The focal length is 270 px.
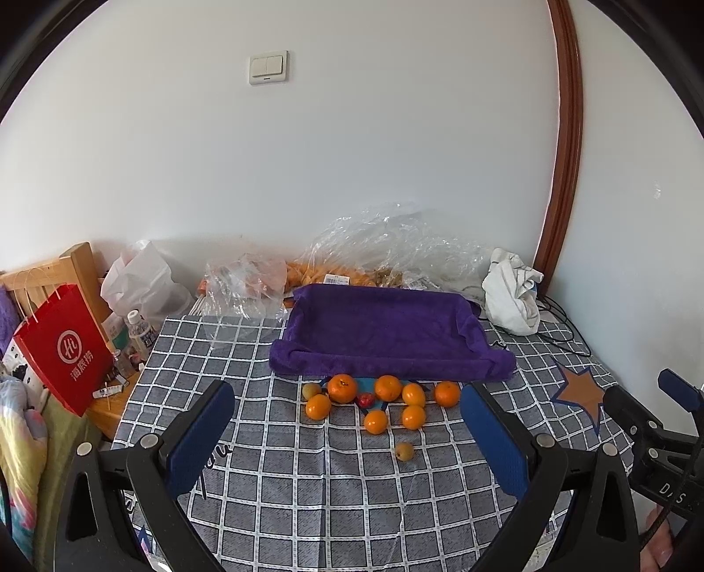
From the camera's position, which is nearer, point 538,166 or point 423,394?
point 423,394

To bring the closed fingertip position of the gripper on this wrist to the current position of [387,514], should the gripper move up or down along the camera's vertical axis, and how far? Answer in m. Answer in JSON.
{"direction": "down", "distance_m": 0.199}

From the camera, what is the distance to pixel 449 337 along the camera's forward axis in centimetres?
48.4

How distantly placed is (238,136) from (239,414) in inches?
22.58

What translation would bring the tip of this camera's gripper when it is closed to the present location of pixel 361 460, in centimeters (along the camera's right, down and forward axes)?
(1.7, 15.7, 16.4)

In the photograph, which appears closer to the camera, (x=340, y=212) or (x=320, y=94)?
(x=320, y=94)

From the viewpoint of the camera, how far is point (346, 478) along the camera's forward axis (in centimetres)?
26.7

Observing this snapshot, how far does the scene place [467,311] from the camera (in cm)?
51.2

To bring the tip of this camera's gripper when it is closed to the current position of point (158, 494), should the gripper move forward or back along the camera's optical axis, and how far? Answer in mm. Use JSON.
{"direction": "back", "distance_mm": 90}

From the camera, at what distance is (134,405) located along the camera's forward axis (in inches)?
12.21

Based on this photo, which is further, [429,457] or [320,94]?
[320,94]

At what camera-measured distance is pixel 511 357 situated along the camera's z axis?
1.284 ft

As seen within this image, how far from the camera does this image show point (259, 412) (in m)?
0.343

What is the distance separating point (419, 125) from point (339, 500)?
70.7cm

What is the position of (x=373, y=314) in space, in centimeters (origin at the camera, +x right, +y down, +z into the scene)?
(5.0, 1.9, 53.7)

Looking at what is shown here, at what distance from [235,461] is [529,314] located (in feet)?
1.964

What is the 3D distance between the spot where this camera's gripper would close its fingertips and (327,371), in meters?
0.284

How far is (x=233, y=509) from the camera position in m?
0.224

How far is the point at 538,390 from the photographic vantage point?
0.369 meters

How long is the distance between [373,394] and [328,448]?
0.104m

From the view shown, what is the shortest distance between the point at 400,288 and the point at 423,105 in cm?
43.5

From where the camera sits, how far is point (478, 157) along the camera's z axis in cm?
54.6

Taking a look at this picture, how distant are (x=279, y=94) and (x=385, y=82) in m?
0.237

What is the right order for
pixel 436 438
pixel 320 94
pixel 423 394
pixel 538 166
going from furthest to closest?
1. pixel 538 166
2. pixel 320 94
3. pixel 423 394
4. pixel 436 438

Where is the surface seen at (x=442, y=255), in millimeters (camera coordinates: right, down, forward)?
(226, -119, 614)

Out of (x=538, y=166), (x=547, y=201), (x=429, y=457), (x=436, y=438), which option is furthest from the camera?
(x=547, y=201)

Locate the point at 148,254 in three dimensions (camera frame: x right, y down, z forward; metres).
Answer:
(-0.463, -0.117, 0.496)
